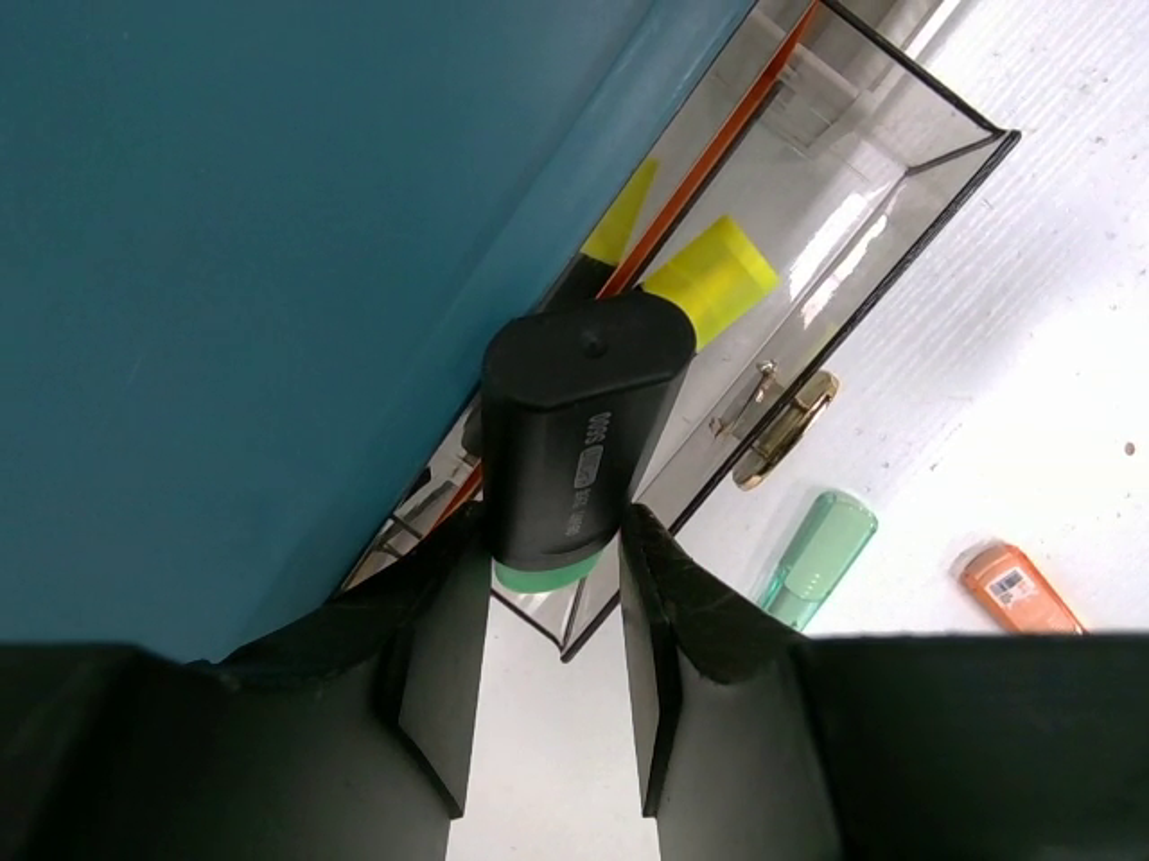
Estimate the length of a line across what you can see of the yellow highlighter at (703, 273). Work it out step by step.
Real size ≈ 2.7 cm
Endpoints: (682, 247), (740, 318)
Apparent size = √((740 − 682)² + (318 − 247)²) = 92 px
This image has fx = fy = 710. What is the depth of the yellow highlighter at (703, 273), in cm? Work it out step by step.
Depth = focal length × real size / apparent size = 710 × 2.7 / 92 = 20.8 cm
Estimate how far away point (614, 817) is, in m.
0.367
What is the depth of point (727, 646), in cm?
7.3
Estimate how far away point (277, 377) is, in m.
0.085
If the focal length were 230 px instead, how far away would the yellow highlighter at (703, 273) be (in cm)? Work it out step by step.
Depth = focal length × real size / apparent size = 230 × 2.7 / 92 = 6.8 cm
